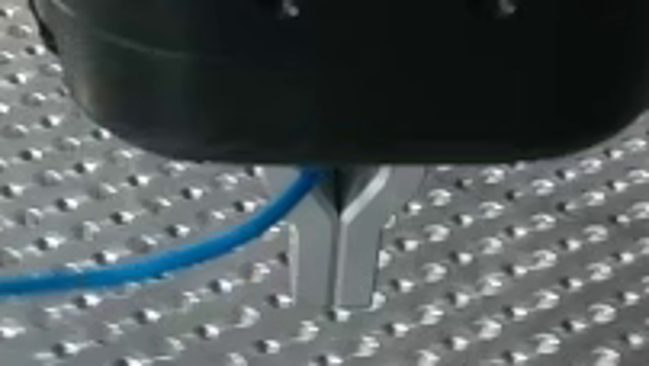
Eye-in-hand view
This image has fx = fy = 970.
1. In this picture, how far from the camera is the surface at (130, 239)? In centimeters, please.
roughly 32.9 centimeters
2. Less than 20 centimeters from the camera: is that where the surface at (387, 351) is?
no
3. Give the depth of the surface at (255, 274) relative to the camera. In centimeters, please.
roughly 33.2 centimeters
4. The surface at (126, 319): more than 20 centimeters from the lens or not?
yes
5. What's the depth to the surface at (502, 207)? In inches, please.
roughly 14.9 inches
